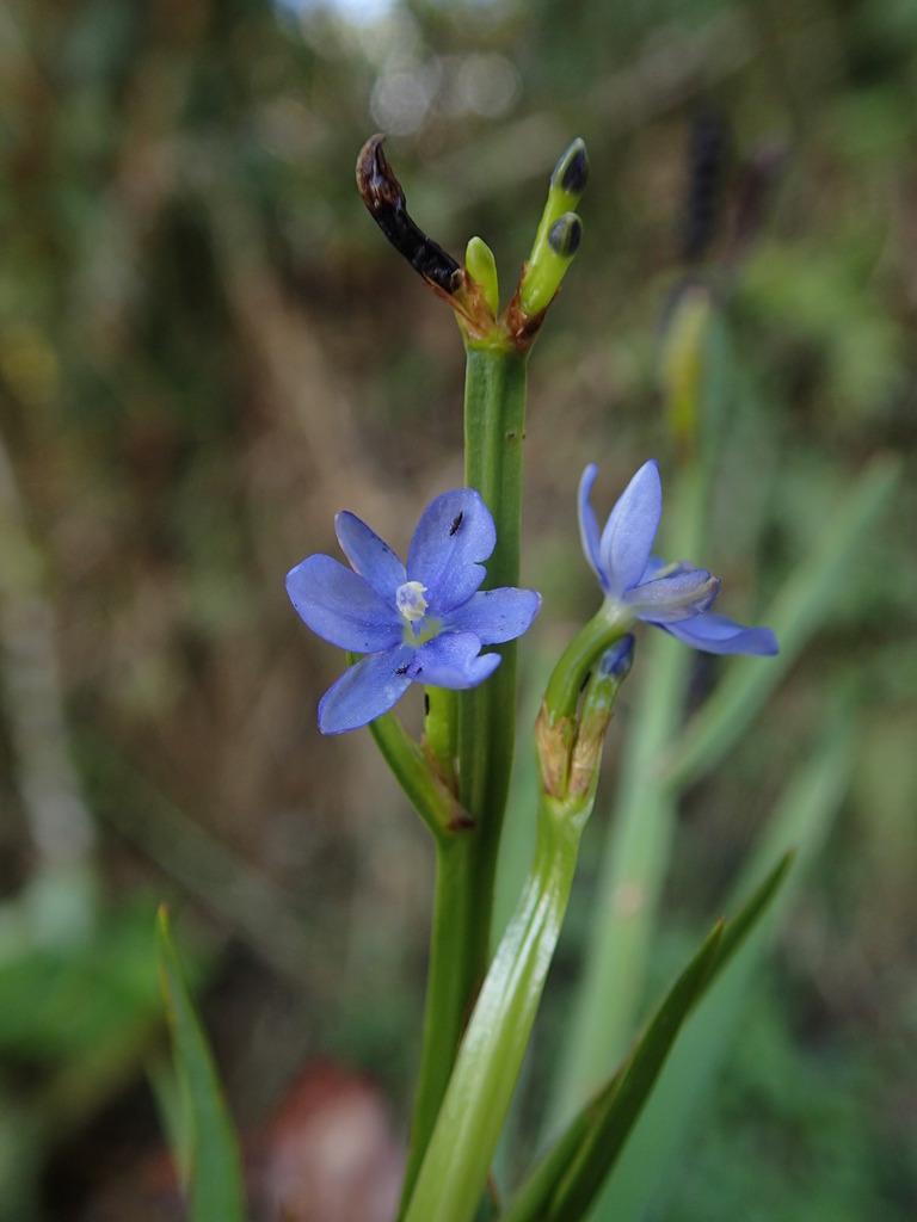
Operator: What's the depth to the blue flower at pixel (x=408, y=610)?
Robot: 90 mm
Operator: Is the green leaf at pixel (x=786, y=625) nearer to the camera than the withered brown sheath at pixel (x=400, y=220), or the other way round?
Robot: the withered brown sheath
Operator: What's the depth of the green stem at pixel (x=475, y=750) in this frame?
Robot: 89 mm
